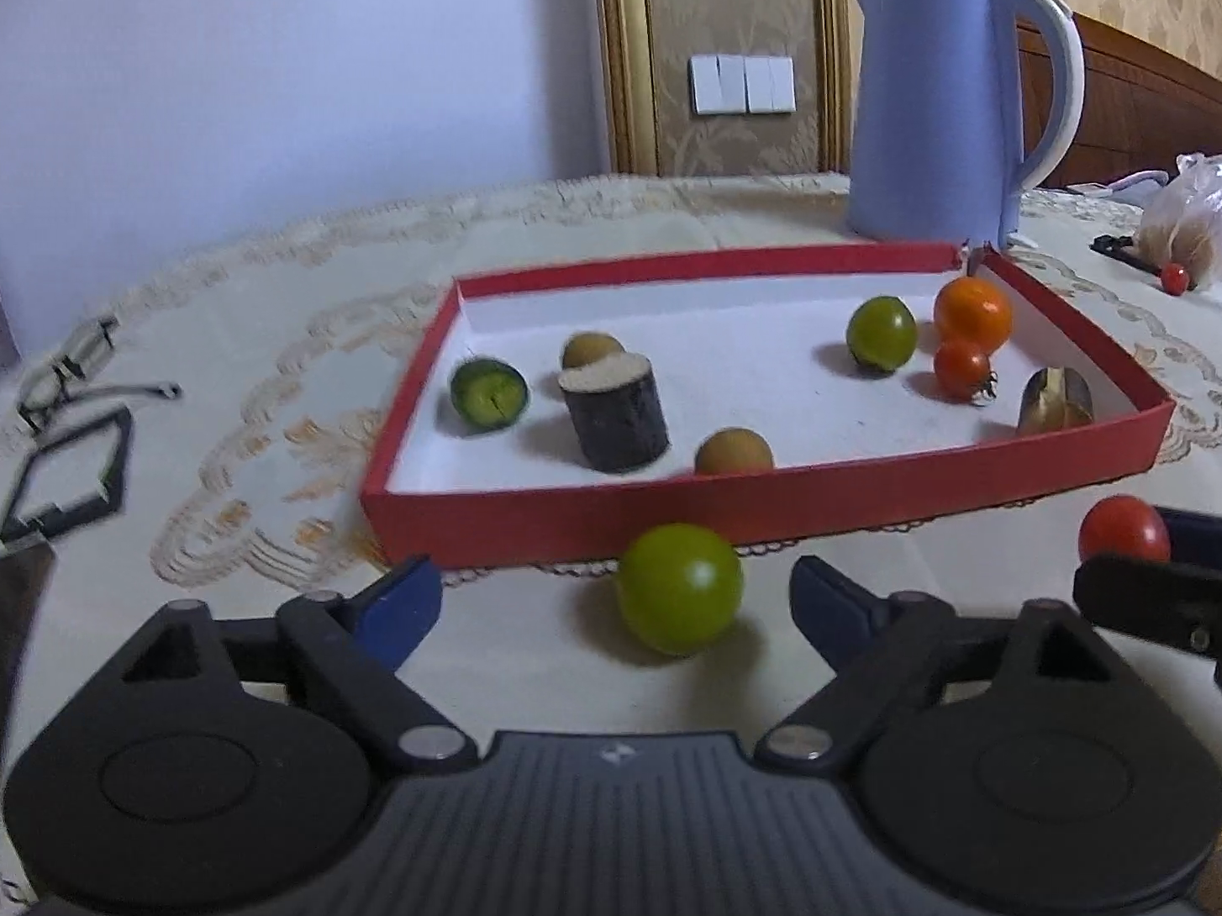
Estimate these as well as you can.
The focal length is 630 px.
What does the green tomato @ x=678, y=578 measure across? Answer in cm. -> 3.4
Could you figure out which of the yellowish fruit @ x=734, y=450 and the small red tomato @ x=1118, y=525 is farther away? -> yellowish fruit
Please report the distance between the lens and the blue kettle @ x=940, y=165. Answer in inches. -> 15.5
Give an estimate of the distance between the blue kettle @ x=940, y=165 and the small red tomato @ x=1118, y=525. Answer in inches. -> 14.5
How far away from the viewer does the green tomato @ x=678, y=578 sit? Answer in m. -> 0.153
